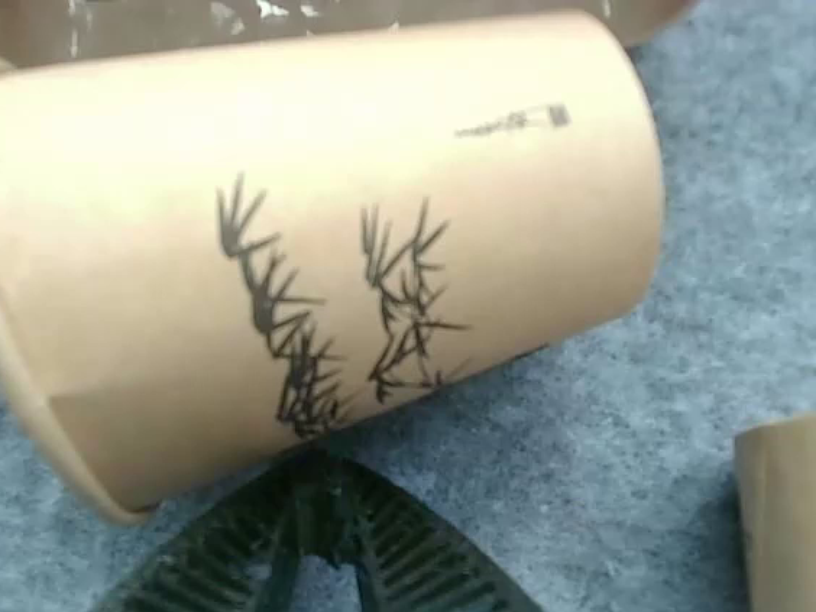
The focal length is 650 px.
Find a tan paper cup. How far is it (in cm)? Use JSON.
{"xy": [229, 252], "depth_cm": 7.7}
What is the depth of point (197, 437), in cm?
8.5
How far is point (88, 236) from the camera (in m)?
0.074
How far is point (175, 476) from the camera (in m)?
0.090
